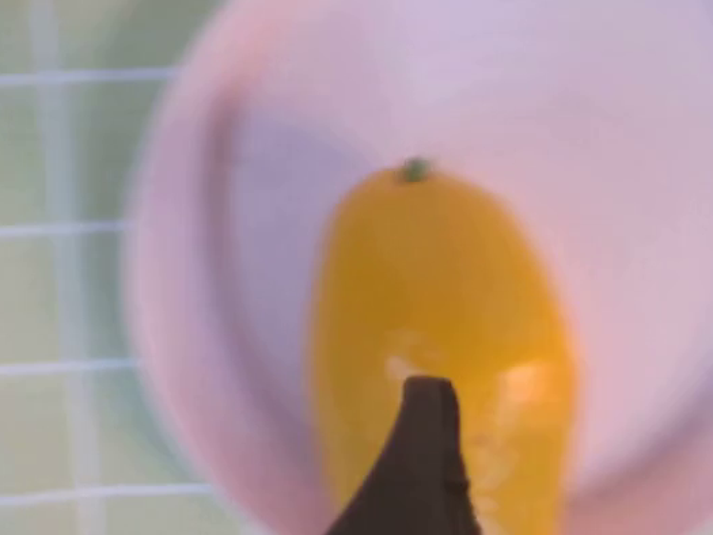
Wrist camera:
1. Find the real distance, not the image one, between the pink plate seen at (656, 137) and the spot at pixel (160, 91). A rough figure will do.
14 centimetres.
2. what is distance of the spot at pixel (311, 133) to the camera
A rough figure will do.
24 centimetres.
3. Report the point-to-point distance between the spot at pixel (155, 196) and the spot at pixel (311, 133). A rough figure will do.
5 centimetres.
4. What's the z-distance of the pink plate seen at (656, 137) from the camera? A rough figure will do.
23 centimetres.
5. Find the depth of the spot at pixel (413, 79). A rough figure will do.
23 centimetres.
